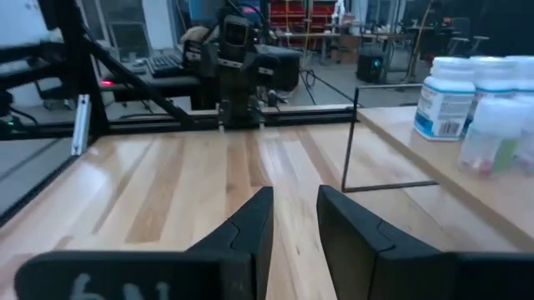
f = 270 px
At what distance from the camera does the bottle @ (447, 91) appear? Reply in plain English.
I'd say 29.9 centimetres.
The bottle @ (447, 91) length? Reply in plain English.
Roughly 9.6 centimetres.
